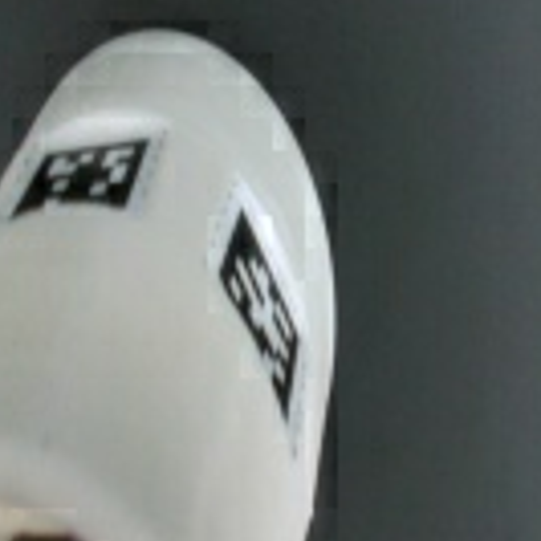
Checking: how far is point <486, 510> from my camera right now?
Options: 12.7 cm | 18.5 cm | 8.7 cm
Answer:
18.5 cm
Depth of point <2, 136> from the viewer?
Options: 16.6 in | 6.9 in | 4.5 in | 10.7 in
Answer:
6.9 in
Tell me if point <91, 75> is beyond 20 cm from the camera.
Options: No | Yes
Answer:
No
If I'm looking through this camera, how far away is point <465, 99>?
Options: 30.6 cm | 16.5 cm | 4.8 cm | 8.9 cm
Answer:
16.5 cm
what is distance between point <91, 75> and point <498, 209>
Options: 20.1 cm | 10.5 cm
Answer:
10.5 cm
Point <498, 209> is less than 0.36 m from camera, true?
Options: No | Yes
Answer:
Yes
